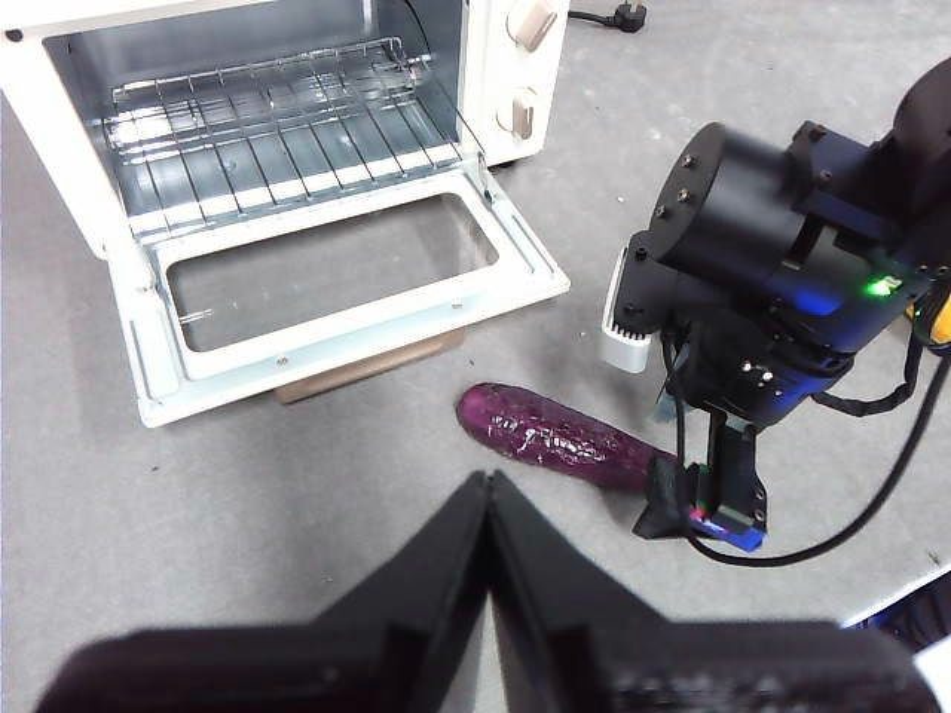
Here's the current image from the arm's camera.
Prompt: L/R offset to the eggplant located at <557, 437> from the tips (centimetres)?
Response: Right 4.5 cm.

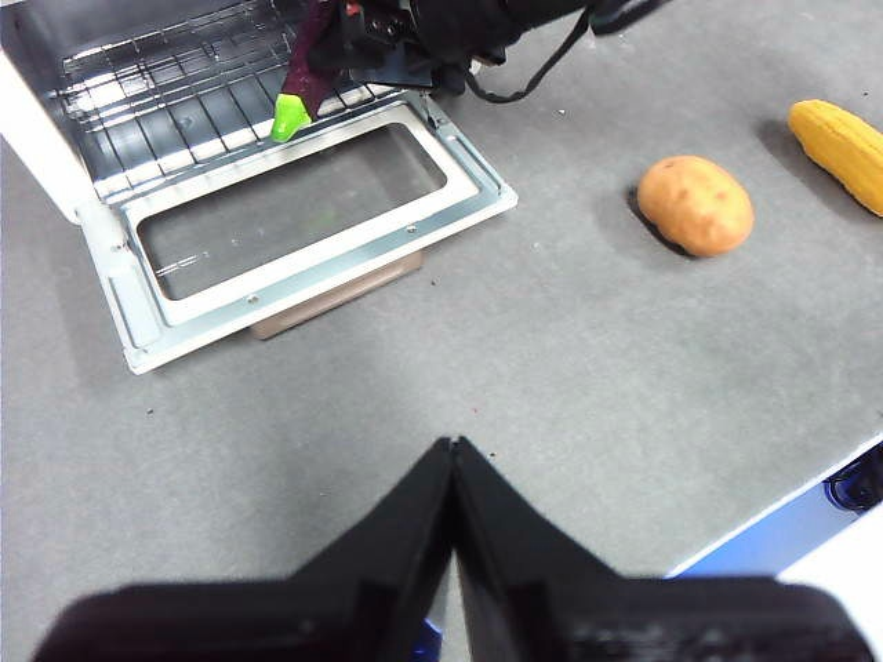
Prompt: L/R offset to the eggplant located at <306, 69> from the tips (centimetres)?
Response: Left 10.7 cm.

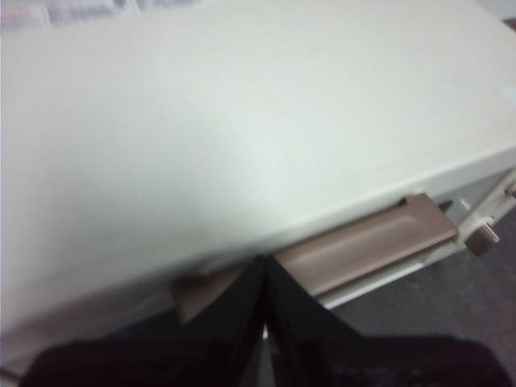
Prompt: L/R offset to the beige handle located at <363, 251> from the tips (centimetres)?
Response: Right 4.5 cm.

